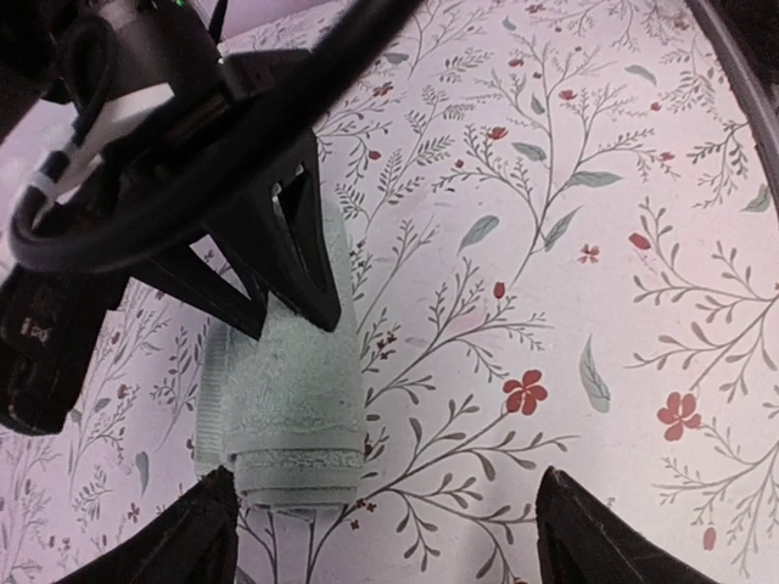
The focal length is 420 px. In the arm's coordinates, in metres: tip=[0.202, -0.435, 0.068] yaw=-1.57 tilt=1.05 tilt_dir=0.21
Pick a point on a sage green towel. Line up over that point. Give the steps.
Sage green towel: pixel (280, 402)
Where the gripper would land: (445, 504)
Gap right in the picture ≈ -0.045 m
Gap up in the picture ≈ 0.033 m
Picture right, in the arm's axes = (cos(yaw), sin(yaw)) = (cos(-1.57), sin(-1.57)) = (0.001, -1.000)
Picture up, in the arm's axes = (-sin(yaw), cos(yaw)) = (1.000, 0.001)
Move = gap right × picture right + gap up × picture up = -0.045 × (0.001, -1.000) + 0.033 × (1.000, 0.001) = (0.033, 0.045) m
Target = tip + move = (0.202, -0.435) + (0.033, 0.045) = (0.235, -0.390) m
Distance to move = √(0.033² + 0.045²) = 0.056 m
Lined up to begin with (within 0.02 m)? 0.056 ≥ 0.02, so no
